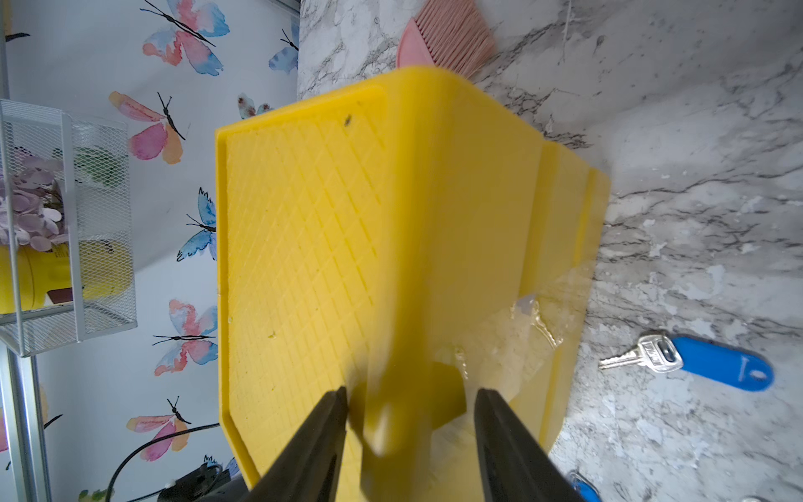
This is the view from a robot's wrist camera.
Prompt: How far does the pink brush sit from the gripper fingertips in cm? Answer in JSON.
Response: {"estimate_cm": 34.6}

Prompt: How far does the blue tag @ <732, 367> sit from the gripper fingertips in cm? Answer in JSON.
Response: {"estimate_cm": 22.9}

